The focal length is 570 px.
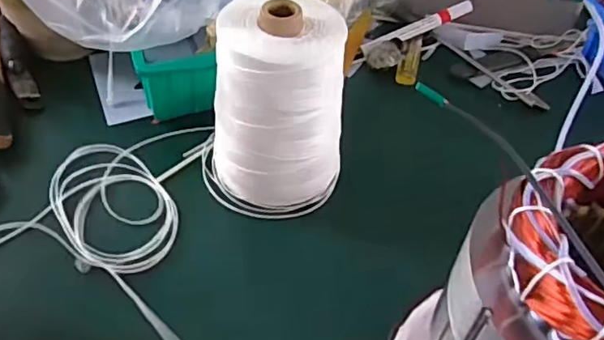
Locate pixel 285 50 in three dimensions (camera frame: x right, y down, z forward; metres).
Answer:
(-0.012, -0.087, 0.413)

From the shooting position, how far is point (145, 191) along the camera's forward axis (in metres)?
0.51

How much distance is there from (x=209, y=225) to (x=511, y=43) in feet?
1.50

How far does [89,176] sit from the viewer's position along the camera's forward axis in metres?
0.52

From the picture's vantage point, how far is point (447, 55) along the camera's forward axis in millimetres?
680

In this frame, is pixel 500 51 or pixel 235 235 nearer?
pixel 235 235

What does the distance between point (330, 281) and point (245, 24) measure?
21.8 centimetres

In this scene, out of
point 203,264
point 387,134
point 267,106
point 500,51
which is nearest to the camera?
point 267,106

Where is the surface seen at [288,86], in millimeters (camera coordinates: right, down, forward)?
(-10, -62, 416)

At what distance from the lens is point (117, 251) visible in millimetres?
472

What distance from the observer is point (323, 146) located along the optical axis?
1.578 ft

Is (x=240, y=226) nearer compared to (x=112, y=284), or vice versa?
(x=112, y=284)

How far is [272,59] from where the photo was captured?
411mm

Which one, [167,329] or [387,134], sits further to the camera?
[387,134]

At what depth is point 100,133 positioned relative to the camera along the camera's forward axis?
0.56 metres

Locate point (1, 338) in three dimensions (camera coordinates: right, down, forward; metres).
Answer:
(-0.216, 0.121, 0.417)

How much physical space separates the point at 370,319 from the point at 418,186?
19.0cm

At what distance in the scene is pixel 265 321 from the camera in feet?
1.45

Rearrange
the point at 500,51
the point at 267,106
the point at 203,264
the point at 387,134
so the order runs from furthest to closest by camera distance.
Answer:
the point at 500,51, the point at 387,134, the point at 203,264, the point at 267,106

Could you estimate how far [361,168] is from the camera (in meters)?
0.61

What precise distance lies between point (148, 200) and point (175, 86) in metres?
0.12

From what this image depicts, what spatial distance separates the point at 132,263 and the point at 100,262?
0.083ft

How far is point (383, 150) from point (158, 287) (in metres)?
0.28
